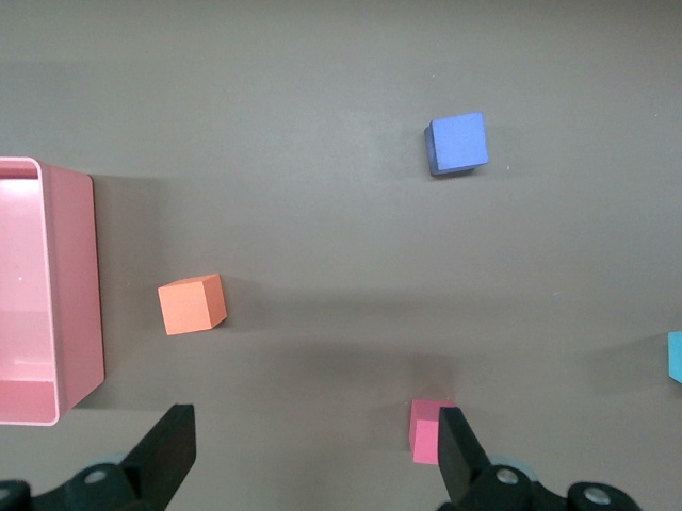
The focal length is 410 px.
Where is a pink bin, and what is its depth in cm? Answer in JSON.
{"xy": [32, 372], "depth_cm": 60.0}
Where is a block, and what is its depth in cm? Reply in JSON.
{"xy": [193, 302], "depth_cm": 51.5}
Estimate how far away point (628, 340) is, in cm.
55.0
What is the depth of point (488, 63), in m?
0.520
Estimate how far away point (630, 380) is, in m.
0.556
